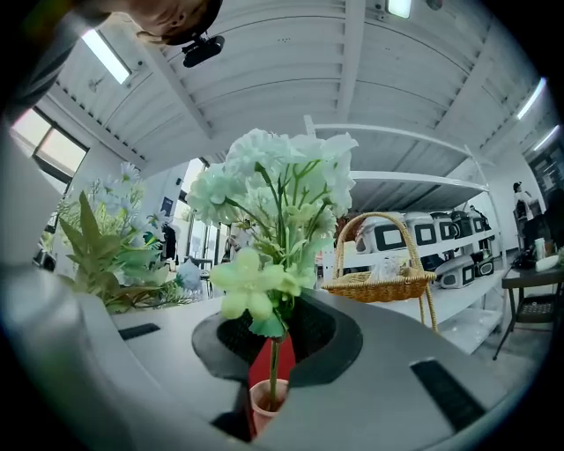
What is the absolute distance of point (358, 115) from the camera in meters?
1.401

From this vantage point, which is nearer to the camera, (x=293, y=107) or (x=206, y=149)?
(x=293, y=107)

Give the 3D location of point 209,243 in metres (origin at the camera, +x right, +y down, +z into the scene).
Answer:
(-2.961, 0.816, 4.966)

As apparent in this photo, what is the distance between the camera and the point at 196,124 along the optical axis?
1361mm

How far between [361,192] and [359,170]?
1.890 ft

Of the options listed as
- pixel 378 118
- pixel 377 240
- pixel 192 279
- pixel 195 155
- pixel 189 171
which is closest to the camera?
pixel 192 279

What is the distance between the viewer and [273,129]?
1.658 metres

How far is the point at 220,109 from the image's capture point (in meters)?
1.372

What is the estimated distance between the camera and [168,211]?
2696 mm

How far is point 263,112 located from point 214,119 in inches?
27.80

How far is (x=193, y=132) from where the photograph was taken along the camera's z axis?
159.1 cm

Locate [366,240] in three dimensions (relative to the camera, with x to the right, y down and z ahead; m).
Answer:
(0.483, 0.101, 0.694)

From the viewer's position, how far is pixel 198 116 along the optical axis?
132.3cm

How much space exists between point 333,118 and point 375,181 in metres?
1.453

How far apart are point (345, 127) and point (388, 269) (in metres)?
0.912

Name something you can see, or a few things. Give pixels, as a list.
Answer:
- small pink vase (263, 407)

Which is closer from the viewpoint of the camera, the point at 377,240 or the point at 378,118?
the point at 377,240

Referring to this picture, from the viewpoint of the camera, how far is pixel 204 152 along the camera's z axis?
1803 millimetres
